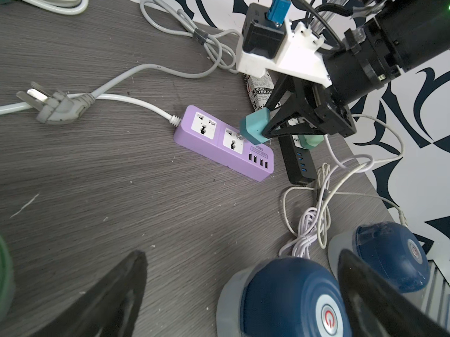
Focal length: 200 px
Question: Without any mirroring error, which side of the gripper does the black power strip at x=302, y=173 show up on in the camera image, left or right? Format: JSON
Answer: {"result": "right"}

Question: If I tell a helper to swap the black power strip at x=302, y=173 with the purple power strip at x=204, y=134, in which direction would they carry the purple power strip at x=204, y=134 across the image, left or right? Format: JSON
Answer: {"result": "right"}

